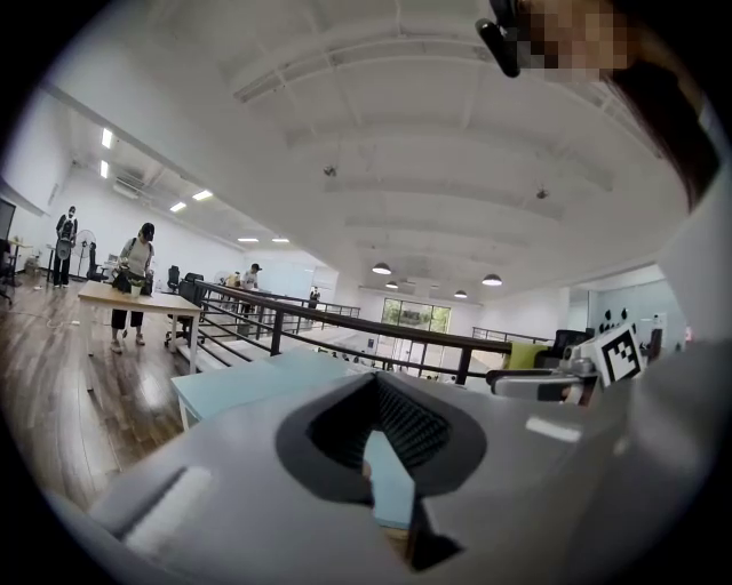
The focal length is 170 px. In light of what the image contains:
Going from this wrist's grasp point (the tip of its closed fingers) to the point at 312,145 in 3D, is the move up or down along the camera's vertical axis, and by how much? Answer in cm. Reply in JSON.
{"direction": "up", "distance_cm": 250.9}

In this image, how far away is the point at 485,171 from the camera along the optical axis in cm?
223.4

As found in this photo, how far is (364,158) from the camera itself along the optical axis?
2.548 metres

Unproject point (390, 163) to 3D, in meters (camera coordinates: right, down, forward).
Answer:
(0.376, -2.215, 2.600)

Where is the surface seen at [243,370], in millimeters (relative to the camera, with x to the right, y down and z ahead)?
(-517, 332, 577)

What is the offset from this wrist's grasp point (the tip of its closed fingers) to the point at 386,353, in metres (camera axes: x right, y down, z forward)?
(0.744, 2.762, 7.234)

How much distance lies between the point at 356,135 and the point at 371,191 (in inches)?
50.08

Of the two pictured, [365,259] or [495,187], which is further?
[365,259]

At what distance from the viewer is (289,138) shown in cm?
217.4

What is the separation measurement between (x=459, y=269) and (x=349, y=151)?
16.183ft

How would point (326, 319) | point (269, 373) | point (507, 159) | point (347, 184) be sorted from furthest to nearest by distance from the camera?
point (347, 184) > point (507, 159) > point (326, 319) > point (269, 373)

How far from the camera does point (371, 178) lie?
9.859ft

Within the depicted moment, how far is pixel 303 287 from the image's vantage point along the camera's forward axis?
5292 mm

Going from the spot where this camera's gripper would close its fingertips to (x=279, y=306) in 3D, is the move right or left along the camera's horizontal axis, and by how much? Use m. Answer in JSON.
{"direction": "left", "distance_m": 0.739}

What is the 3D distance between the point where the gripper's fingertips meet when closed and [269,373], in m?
0.747

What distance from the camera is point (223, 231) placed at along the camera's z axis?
4751 mm

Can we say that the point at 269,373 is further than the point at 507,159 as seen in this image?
No

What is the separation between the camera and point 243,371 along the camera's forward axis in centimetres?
56.9

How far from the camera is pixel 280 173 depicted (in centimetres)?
242.7

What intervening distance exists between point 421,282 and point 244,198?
5.881m

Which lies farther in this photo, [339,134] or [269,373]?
[339,134]

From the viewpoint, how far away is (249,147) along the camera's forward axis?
175.1 cm

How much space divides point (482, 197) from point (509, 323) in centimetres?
372.3

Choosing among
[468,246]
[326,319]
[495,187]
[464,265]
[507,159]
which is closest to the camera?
[326,319]

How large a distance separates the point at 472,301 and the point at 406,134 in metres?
5.976

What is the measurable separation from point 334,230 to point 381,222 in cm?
129.4

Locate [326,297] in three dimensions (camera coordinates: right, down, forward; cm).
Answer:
(-139.2, 24.0, 553.7)
